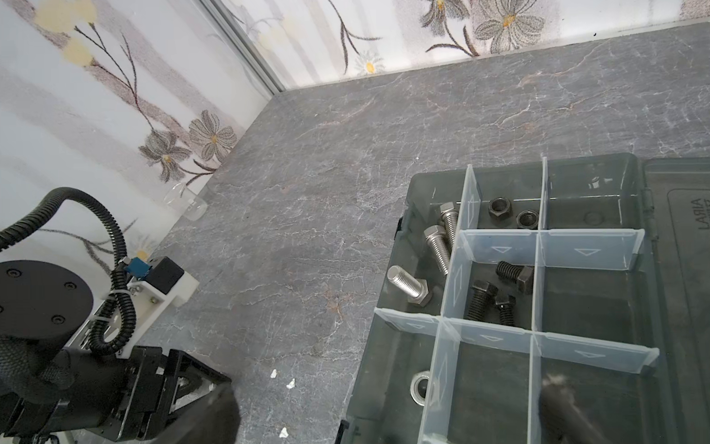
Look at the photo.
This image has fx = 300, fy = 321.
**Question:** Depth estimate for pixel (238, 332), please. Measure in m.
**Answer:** 0.411 m.

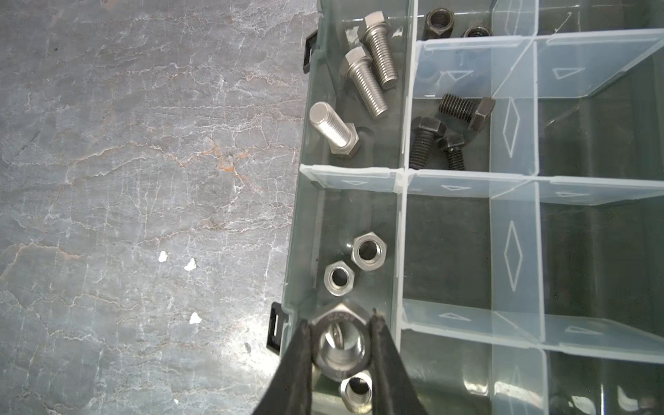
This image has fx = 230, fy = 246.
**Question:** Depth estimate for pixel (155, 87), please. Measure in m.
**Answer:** 0.239 m.

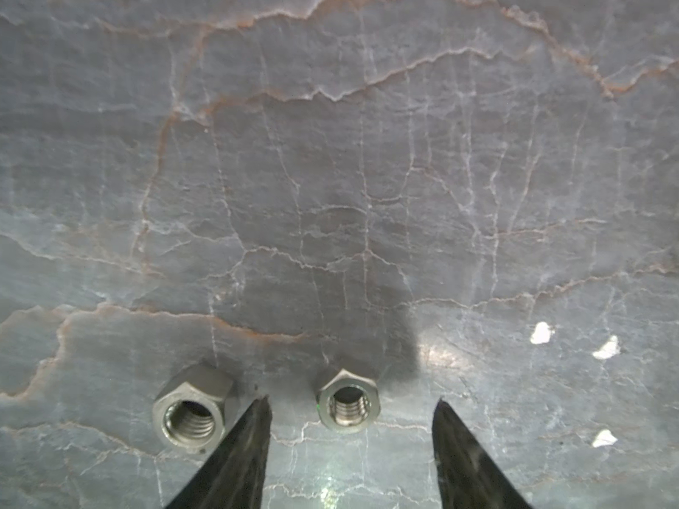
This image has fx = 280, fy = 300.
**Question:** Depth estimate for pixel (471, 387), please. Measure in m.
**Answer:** 0.108 m.

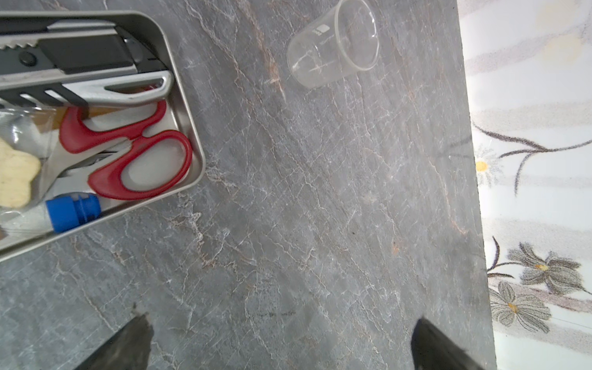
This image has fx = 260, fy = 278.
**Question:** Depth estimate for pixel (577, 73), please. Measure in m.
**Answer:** 0.384 m.

